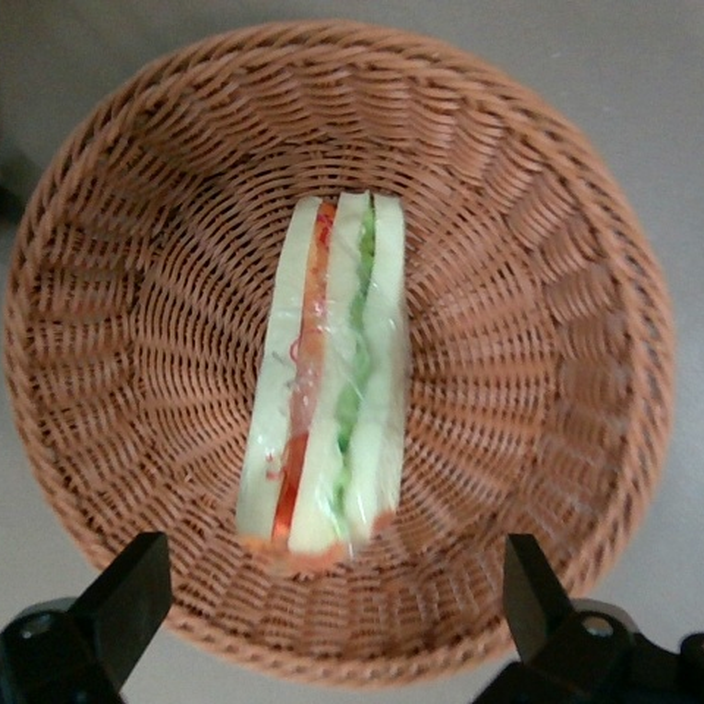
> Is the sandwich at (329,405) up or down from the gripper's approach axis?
up
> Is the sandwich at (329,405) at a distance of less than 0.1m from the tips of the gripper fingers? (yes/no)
yes
